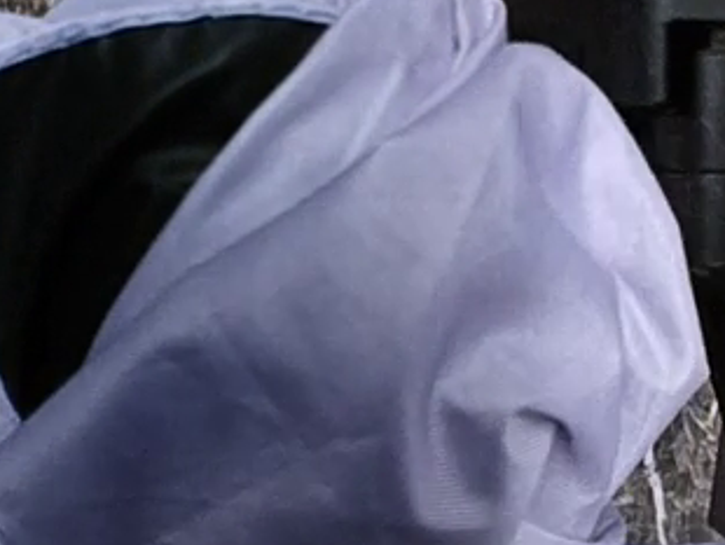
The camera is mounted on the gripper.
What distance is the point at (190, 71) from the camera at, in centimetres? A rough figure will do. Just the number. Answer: 6
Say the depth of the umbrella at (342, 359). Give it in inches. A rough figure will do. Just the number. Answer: 2
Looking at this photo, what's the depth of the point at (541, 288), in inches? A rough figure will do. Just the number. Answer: 2
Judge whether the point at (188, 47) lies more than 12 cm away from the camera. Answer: Nope
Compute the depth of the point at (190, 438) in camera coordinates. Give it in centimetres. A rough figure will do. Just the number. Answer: 6
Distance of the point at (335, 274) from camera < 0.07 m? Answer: Yep
